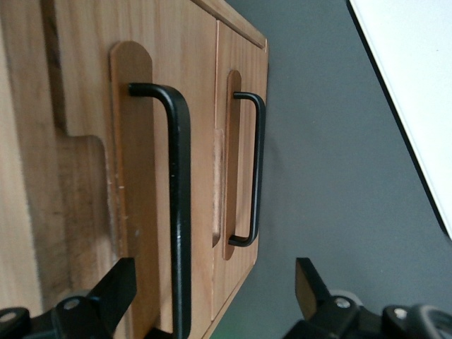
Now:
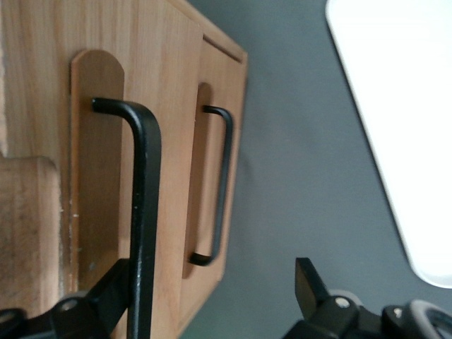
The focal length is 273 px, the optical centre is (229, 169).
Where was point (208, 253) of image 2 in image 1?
[245, 235]
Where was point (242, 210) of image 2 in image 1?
[272, 195]
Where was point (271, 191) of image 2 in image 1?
[300, 175]
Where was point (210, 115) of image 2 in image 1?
[240, 102]
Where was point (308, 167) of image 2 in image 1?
[337, 148]
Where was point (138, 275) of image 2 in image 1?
moved
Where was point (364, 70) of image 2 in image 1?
[390, 44]
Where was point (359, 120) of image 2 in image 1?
[388, 96]
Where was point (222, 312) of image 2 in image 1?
[258, 297]
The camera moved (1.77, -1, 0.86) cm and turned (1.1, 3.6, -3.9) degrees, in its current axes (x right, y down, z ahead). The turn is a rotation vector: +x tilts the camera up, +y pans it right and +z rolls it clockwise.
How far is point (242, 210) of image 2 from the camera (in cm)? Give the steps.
Same point in image 1: (272, 195)
Lens distortion: small
With the camera's turn undone = (272, 195) rotated by (-1.1, -3.6, 3.9) degrees = (253, 202)
Parallax in x = 253 - 242 = 11 px
Pixels from centre = 253 - 229 = 24 px
Depth = (focal length * move right - pixels from centre * move ahead) / parallax = (273 * 1.77 - 24 * 0.86) / 11 = (483.21 - 20.64) / 11 = 462.57 / 11 = 42.1 cm
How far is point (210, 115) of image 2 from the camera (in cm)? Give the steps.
Same point in image 1: (240, 102)
Lens distortion: small
With the camera's turn undone = (240, 102) rotated by (-1.1, -3.6, 3.9) degrees = (227, 108)
Parallax in x = 227 - 210 = 17 px
Pixels from centre = 227 - 229 = -2 px
Depth = (focal length * move right - pixels from centre * move ahead) / parallax = (273 * 1.77 - (-2) * 0.86) / 17 = (483.21 - (-1.72)) / 17 = 484.93 / 17 = 28.5 cm
